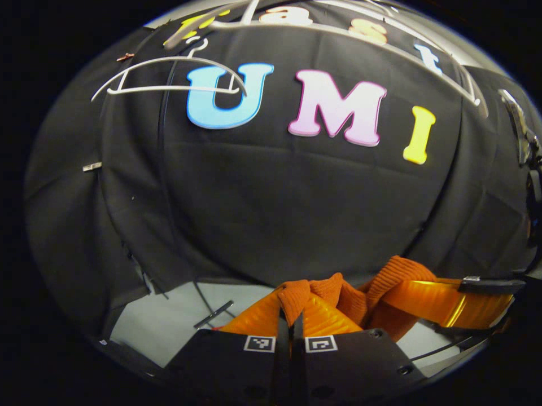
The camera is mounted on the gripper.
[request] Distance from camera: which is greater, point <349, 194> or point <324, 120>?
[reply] point <349, 194>
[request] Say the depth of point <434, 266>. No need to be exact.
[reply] 0.65 m
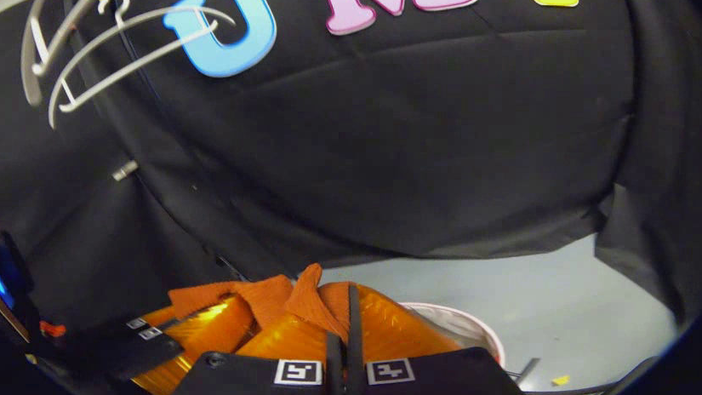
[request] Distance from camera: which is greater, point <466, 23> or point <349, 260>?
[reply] point <349, 260>
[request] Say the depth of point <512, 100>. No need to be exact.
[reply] 0.51 m
